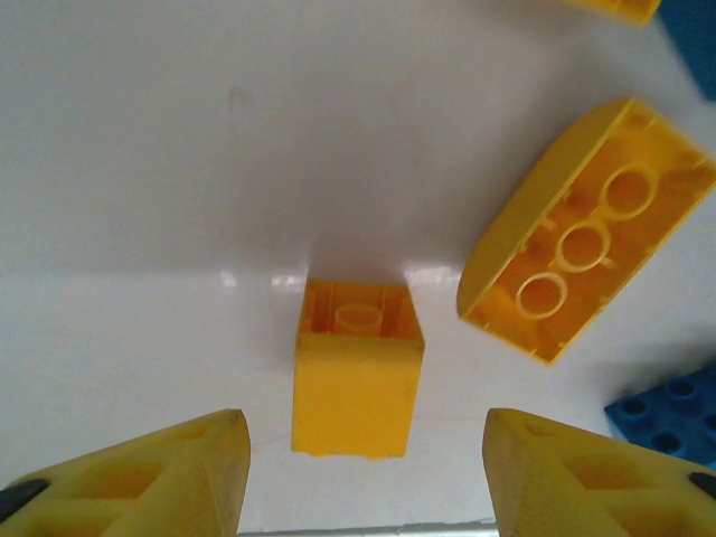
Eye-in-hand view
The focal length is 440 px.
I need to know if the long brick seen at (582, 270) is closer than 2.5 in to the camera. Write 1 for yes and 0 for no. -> 0
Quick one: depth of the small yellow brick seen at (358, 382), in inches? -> Its depth is about 4 in.
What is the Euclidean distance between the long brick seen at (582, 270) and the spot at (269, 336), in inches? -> approx 4 in
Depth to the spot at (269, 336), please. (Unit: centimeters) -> Close to 14 cm.
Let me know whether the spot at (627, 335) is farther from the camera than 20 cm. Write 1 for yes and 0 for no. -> 0
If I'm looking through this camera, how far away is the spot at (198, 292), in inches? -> Somewhere near 5 in.
